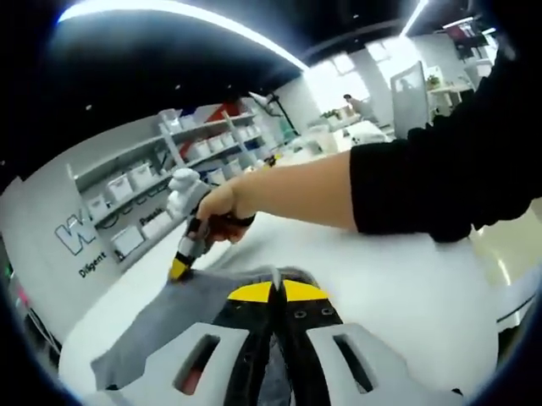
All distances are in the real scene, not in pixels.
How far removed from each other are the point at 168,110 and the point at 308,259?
3013 mm

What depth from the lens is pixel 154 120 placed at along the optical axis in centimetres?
251.9

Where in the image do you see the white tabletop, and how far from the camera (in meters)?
(398, 296), 0.108 meters

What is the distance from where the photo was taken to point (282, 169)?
22.7cm

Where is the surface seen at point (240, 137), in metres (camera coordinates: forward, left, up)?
(3.369, 0.653, 1.290)

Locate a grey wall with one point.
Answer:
(50, 229)

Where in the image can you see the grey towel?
(160, 326)

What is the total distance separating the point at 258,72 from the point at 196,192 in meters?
4.475

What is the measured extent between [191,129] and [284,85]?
12.576ft

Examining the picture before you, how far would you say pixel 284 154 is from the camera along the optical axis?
47.13 inches

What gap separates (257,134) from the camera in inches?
155.51

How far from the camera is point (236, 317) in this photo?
0.239 ft

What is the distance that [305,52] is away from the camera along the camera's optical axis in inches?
134.38

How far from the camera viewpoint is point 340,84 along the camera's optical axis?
407.8 centimetres

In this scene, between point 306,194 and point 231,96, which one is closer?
point 306,194

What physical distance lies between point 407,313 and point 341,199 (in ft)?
0.436

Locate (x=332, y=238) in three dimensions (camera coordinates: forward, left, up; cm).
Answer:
(23.3, -7.9, -4.9)

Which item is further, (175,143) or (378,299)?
(175,143)

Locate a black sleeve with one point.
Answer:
(440, 178)

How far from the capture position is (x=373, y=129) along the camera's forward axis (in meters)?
0.790

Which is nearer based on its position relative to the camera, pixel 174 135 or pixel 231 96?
pixel 174 135
